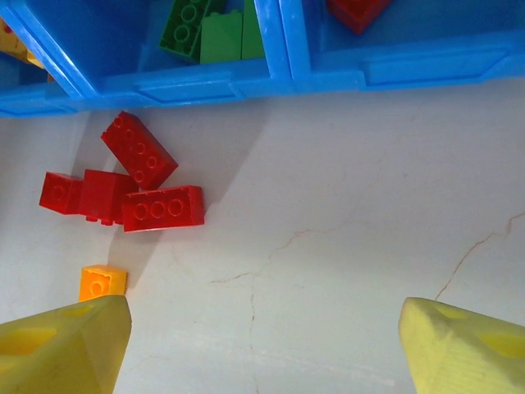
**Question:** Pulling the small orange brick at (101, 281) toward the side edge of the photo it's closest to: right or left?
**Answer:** left

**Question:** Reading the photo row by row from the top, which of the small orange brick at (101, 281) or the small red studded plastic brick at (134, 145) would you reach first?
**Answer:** the small red studded plastic brick

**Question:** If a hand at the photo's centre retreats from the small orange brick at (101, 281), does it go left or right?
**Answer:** right

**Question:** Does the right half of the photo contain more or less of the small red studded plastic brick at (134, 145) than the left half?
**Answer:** less

